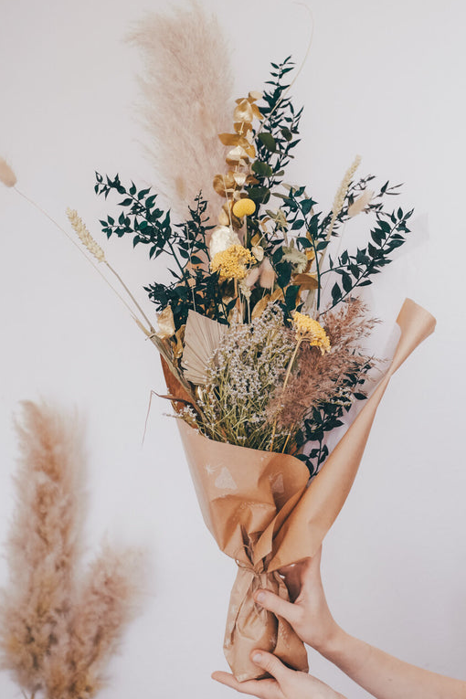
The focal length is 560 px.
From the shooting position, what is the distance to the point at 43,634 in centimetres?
114

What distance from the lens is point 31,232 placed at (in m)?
1.23

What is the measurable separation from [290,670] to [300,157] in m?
0.96

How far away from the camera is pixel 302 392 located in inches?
31.5

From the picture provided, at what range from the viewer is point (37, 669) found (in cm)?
113

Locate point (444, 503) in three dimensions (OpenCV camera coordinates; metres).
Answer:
(0.44, 0.32, 1.15)

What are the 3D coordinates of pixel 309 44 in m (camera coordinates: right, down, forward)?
(0.16, -0.63, 1.18)

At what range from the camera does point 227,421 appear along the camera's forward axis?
0.86m

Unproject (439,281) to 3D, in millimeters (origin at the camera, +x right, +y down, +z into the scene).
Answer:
(425, -138, 1157)

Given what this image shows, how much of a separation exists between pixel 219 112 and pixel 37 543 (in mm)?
931

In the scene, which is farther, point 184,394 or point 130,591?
point 130,591

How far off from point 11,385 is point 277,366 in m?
0.65

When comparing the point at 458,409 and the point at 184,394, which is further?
the point at 458,409

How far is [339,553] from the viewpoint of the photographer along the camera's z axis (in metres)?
1.18

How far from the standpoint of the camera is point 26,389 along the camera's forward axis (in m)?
1.21

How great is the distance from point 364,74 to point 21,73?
2.38 ft

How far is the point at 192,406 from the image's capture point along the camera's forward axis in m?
0.92

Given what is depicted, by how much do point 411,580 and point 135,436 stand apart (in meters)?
0.66

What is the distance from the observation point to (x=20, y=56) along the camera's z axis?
1232mm

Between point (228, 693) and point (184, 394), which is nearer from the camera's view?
point (184, 394)

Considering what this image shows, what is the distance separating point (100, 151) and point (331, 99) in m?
0.50
